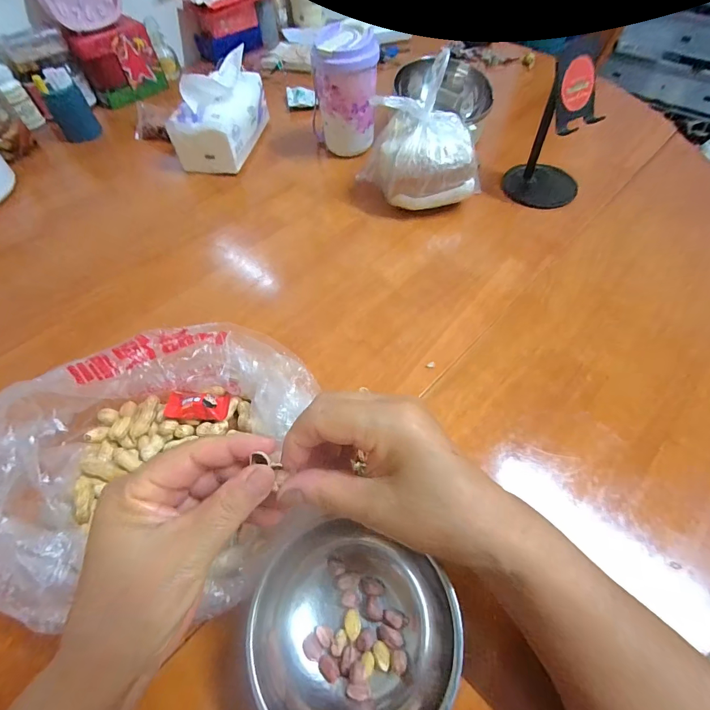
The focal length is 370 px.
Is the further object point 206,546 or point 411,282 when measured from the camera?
point 411,282

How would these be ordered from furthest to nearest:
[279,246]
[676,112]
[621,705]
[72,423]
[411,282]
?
[676,112] → [279,246] → [411,282] → [72,423] → [621,705]

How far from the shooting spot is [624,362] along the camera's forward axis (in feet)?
1.181

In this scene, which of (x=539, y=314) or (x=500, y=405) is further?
(x=539, y=314)

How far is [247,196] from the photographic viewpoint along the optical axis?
53.6 cm

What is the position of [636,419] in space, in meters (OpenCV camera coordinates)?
(0.247, 0.057, 0.330)

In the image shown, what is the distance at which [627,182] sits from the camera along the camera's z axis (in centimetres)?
52.0

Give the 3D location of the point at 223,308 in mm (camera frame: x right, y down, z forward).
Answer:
(-148, -52, 424)

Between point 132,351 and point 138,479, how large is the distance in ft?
0.445

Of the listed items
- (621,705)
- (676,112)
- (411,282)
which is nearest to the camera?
(621,705)

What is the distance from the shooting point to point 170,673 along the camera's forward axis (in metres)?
0.243

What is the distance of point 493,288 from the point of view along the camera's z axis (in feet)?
1.379

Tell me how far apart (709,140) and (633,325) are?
2.350 meters

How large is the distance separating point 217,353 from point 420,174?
1.034ft

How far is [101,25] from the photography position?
0.684 metres

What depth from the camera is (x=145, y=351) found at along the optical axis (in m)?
0.299

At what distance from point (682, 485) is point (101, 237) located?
69.7cm

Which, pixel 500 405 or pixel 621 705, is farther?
pixel 500 405

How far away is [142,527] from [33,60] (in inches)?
35.22

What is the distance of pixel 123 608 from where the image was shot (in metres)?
0.175

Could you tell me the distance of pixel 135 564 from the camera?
18.1cm

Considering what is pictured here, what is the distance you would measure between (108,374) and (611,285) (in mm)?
494

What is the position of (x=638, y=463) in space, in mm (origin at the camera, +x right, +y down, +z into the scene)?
(234, 89, 309)
